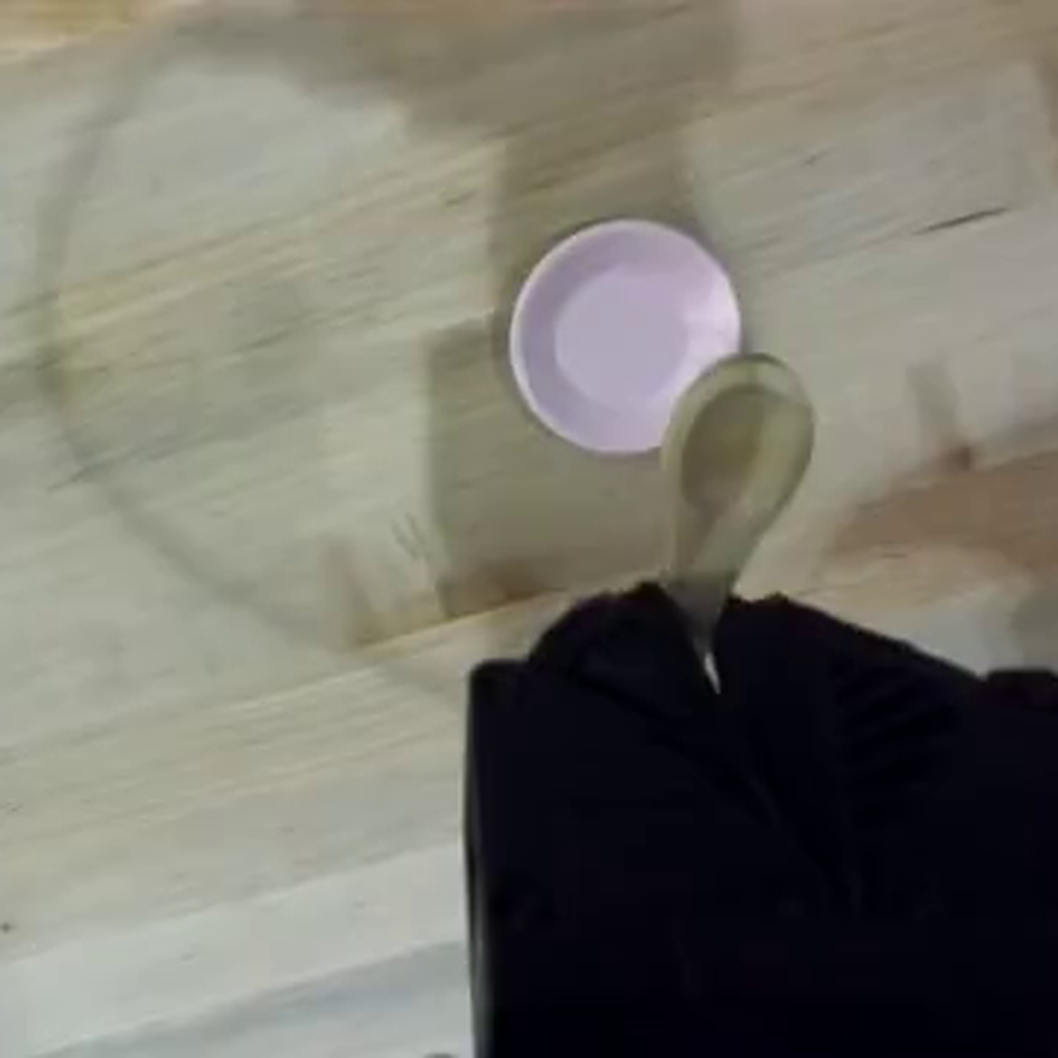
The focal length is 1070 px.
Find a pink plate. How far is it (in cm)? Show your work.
Location: (624, 321)
Edge pixels: (541, 421), (693, 242)
Size in the image = sqrt((693 - 541)**2 + (421 - 242)**2) = 235 px
Real size ~ 7.8 cm
Distance = focal length * real size / size in the image = 1070 * 7.8 / 235 = 35.5 cm
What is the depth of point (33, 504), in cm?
38.7
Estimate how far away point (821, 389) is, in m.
0.39
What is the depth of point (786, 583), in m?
0.40
